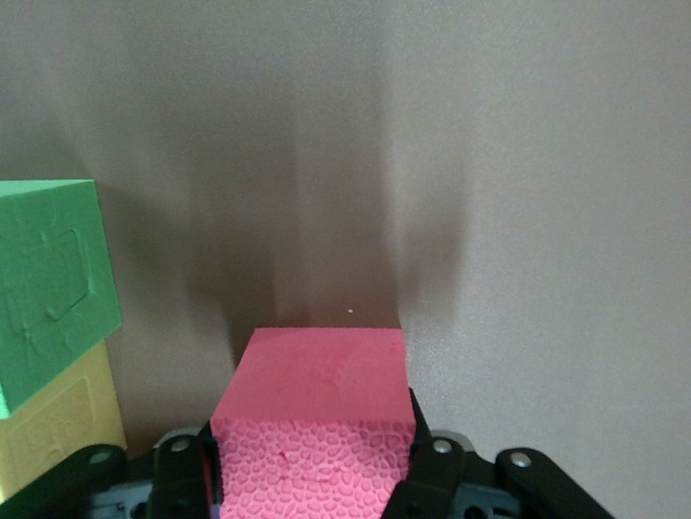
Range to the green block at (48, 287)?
0.130 m
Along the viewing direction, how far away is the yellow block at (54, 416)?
0.146 m
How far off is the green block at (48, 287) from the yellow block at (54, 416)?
0.050 m
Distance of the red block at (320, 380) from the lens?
0.132 m
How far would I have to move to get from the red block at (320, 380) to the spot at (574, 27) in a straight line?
0.142 m
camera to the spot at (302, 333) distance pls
0.165 m
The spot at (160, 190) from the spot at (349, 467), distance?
0.117 m
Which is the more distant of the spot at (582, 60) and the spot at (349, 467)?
The spot at (582, 60)
